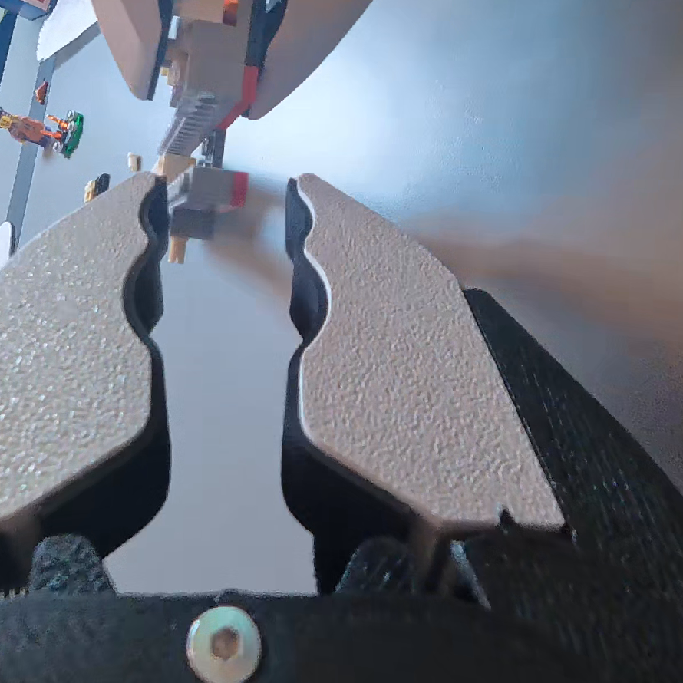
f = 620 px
[request] The pale grey tabletop at 569,86 vs the surface at 247,501, which is nearer the lens?
[reply] pale grey tabletop at 569,86
[request] Tell me if the surface at 446,517 is nearer to the camera than 3.6 centimetres.
[reply] nope
[request] I'd like the distance from the camera to the surface at 530,67. Measure in centimetres.
[reply] 15.6
[request] How far away from the viewer does the surface at 112,536 sit? Measure in centimetres.
[reply] 7.5
